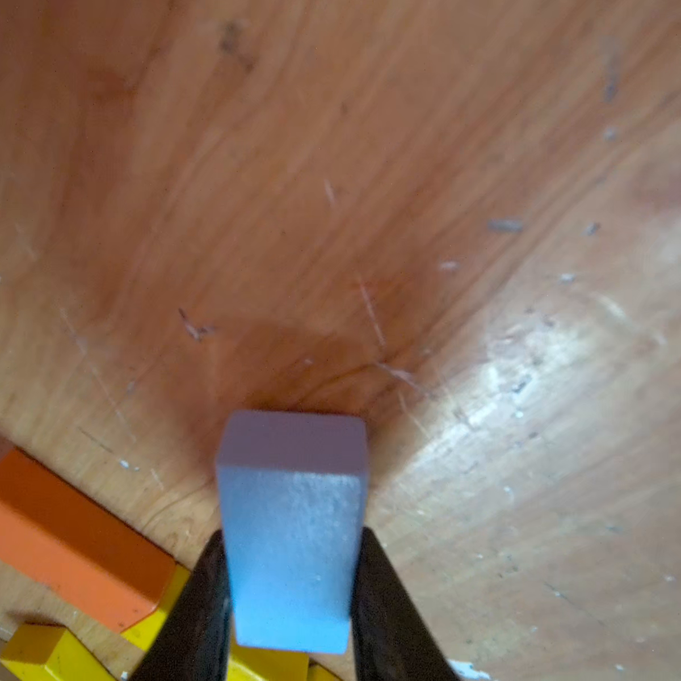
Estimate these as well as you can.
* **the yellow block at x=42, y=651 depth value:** 17.1 cm
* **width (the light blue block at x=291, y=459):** 2.8 cm
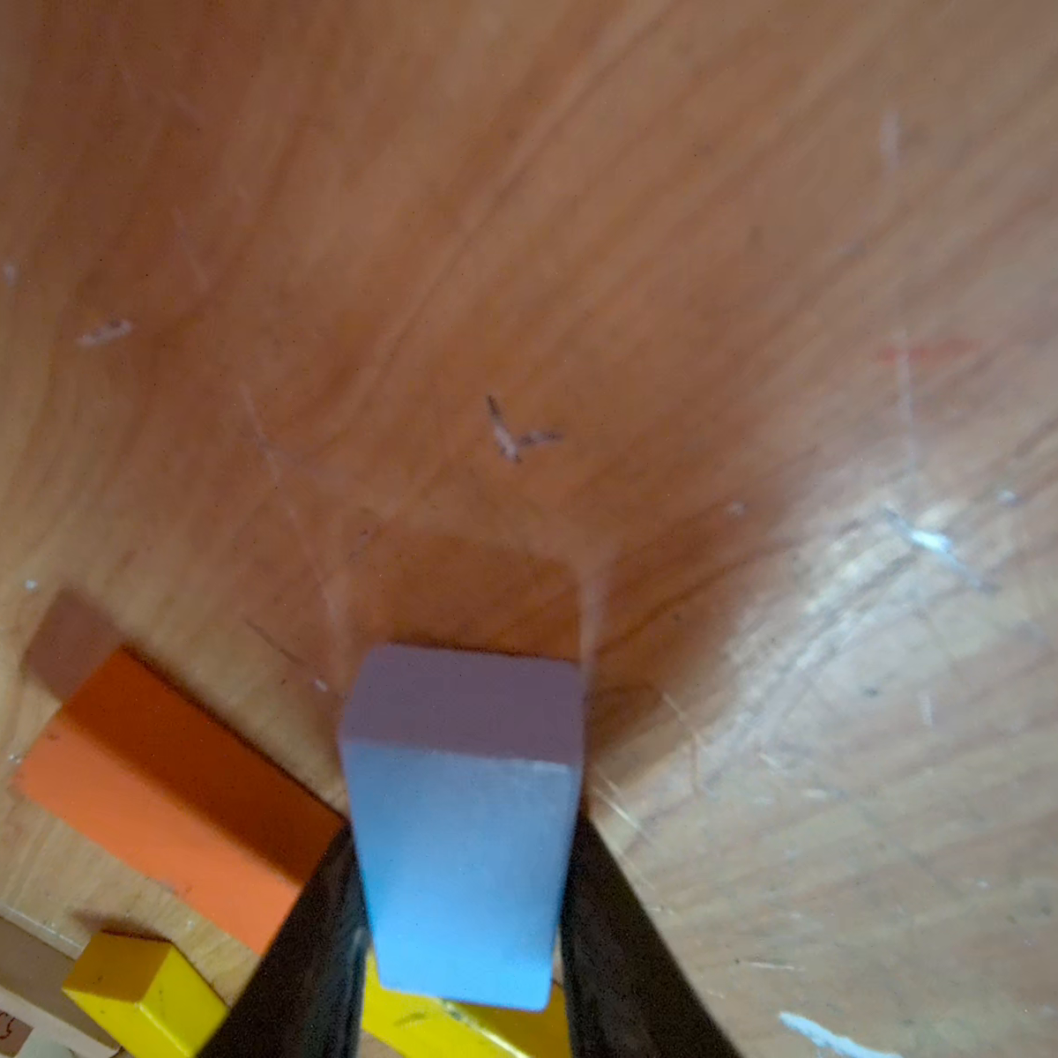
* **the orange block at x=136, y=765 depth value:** 9.4 cm
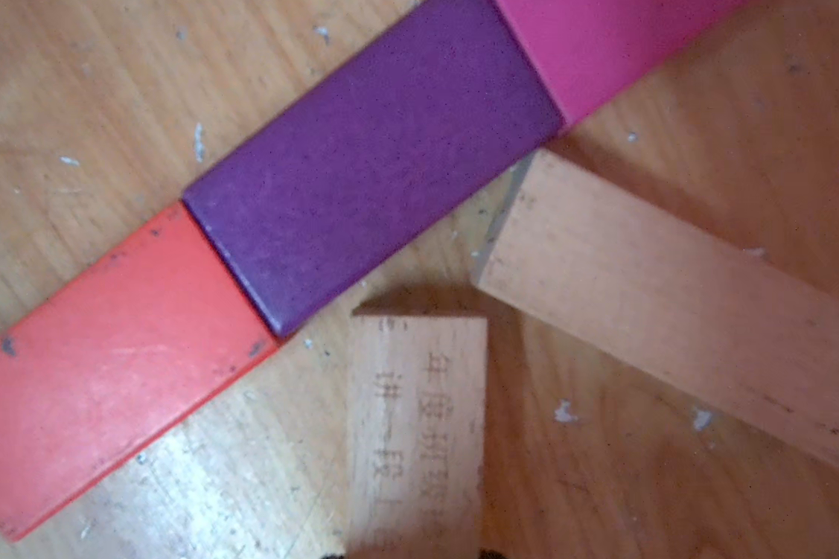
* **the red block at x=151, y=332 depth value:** 8.7 cm
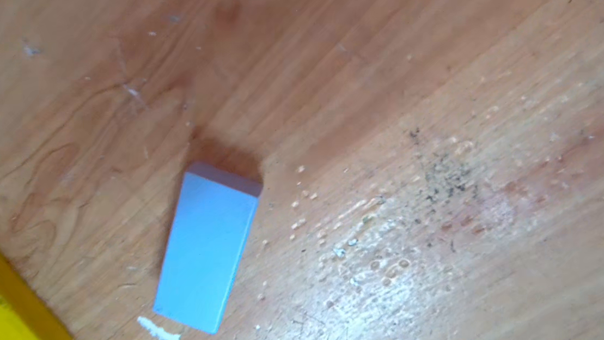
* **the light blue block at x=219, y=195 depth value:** 13.6 cm
